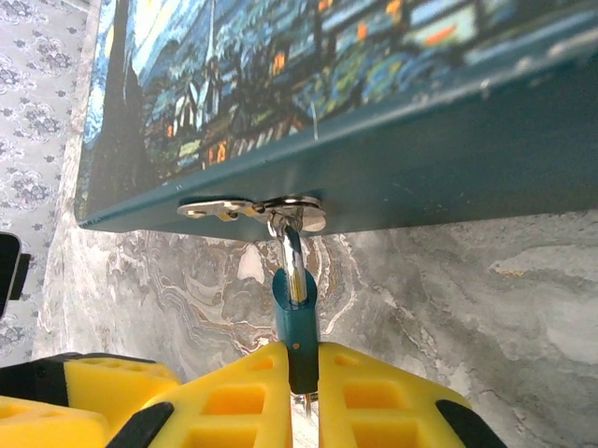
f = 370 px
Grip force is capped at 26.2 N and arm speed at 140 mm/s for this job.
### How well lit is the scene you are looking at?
It is brightly lit, with some glare toward the upper left.

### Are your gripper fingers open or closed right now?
They are closed together at the bottom of the view.

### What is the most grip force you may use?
You may use at most 26.2 N of grip force.

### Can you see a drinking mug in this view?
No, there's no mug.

### In this picture, how far from the camera is point (x=234, y=156)? [centimetres] No need to be exact.
6

### Q: distance between point (x=523, y=416) and the spot located at (x=297, y=317)? [centimetres] No need to be exact.
6

